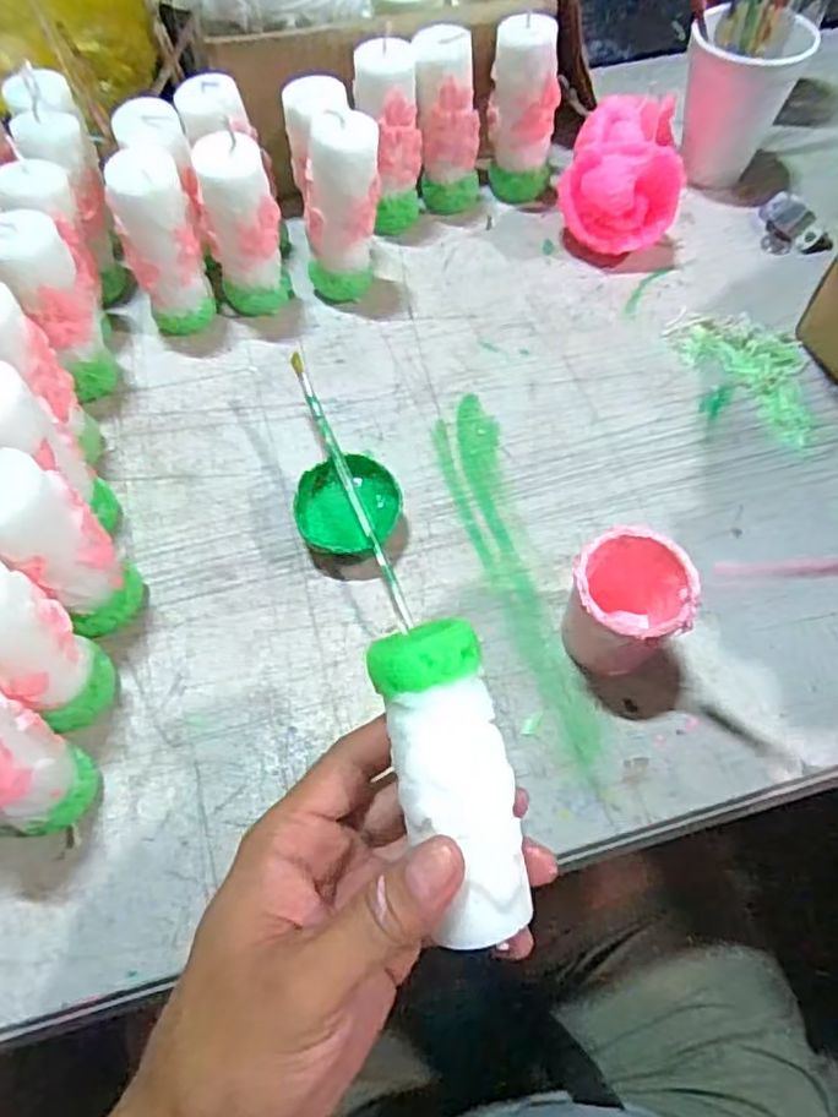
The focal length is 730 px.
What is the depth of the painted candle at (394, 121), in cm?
47.6
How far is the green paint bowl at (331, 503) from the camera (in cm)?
38.4
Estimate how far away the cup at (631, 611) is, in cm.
33.4
